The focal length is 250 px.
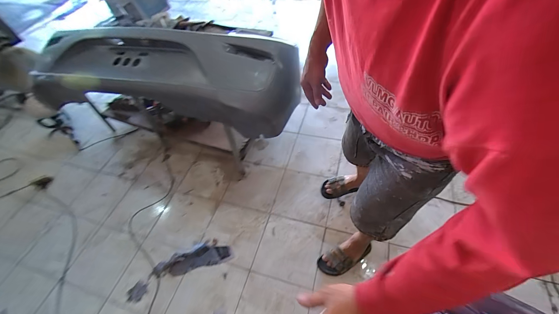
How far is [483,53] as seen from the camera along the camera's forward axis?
140 millimetres

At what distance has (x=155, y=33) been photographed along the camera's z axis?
4.235ft

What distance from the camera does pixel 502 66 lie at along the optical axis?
133 mm

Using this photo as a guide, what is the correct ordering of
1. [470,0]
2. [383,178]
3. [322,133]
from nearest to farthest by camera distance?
[470,0] < [383,178] < [322,133]

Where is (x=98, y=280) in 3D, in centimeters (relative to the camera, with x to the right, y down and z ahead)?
(-85.4, 58.2, 118.1)

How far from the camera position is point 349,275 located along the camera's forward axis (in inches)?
43.06

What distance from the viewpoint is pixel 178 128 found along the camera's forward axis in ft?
5.193

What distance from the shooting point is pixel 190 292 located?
3.695 feet

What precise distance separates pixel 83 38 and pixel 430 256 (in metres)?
1.781

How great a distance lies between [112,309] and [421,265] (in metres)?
1.327

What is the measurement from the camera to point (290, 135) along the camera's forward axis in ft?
5.491

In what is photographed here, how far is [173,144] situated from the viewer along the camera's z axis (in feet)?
5.737

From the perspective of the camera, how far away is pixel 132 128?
1.912 metres

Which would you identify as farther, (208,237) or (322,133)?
(322,133)

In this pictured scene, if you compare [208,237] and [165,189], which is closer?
[208,237]

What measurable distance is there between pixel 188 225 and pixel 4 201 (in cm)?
122.1

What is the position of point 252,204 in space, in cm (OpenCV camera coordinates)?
(-15.2, 26.2, 138.3)

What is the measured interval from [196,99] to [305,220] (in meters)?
0.819

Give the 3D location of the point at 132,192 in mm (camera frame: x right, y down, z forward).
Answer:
(-886, 211, 1508)

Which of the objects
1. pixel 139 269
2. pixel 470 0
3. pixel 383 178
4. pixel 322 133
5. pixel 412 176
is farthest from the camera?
pixel 322 133

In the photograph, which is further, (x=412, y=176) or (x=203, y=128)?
(x=203, y=128)

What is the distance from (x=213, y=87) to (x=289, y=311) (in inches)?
40.45

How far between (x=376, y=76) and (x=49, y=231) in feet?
6.034
